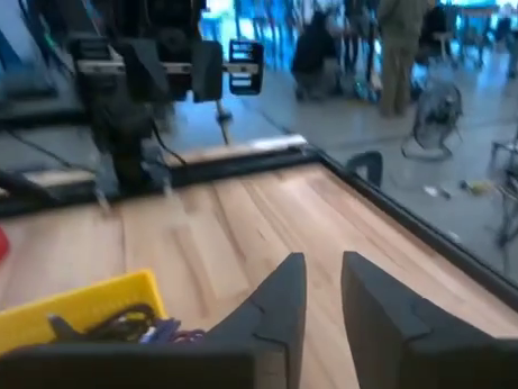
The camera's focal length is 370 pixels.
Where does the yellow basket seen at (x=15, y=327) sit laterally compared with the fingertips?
0.245 metres left

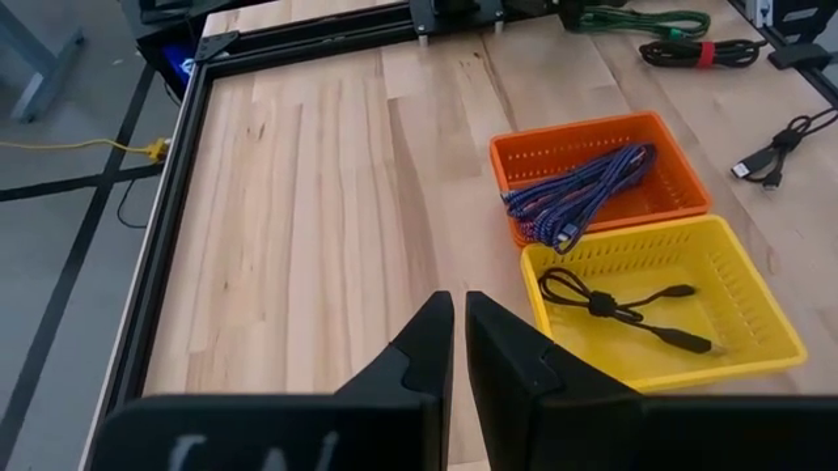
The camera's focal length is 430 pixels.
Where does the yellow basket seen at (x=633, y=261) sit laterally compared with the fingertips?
0.162 metres right

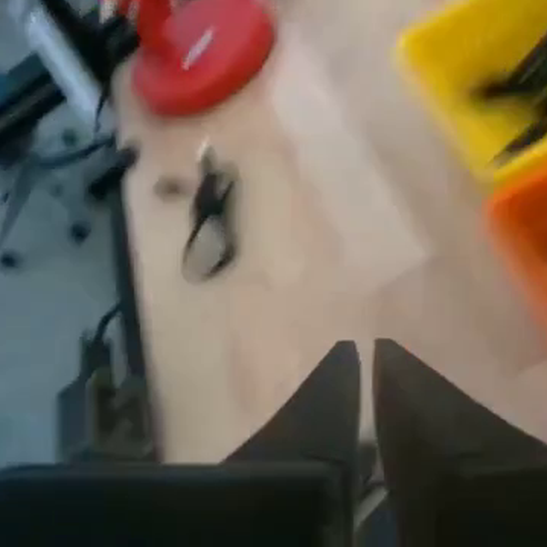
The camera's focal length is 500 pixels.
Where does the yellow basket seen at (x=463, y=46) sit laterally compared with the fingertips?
0.068 metres right

